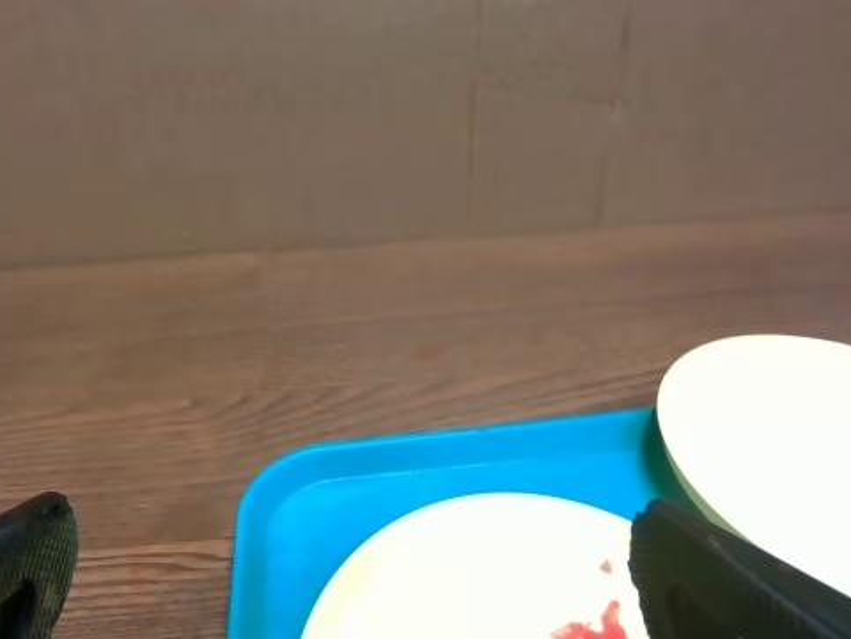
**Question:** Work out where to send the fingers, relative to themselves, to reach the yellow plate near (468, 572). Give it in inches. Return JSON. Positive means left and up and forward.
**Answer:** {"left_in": -2.1, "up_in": -5.9, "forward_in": 4.7}

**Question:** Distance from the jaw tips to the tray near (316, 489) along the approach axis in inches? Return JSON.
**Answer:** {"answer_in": 7.0}

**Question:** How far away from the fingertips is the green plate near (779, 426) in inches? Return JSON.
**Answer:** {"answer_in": 13.6}

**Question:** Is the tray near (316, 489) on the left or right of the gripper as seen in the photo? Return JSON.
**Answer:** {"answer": "left"}

